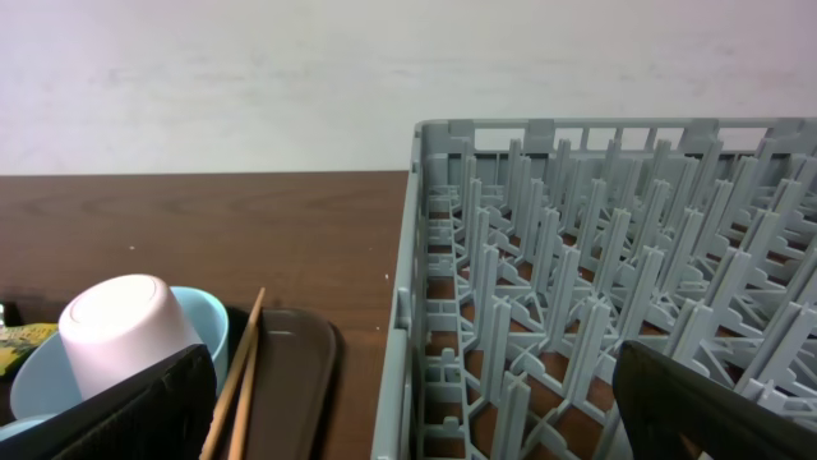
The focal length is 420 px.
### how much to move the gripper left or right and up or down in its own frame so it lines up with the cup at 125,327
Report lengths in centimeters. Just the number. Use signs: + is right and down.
(-15.6, 7.4)

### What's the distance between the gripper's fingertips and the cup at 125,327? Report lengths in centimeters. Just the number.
20.6

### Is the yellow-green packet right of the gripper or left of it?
left

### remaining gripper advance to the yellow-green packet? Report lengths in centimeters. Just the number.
17.8

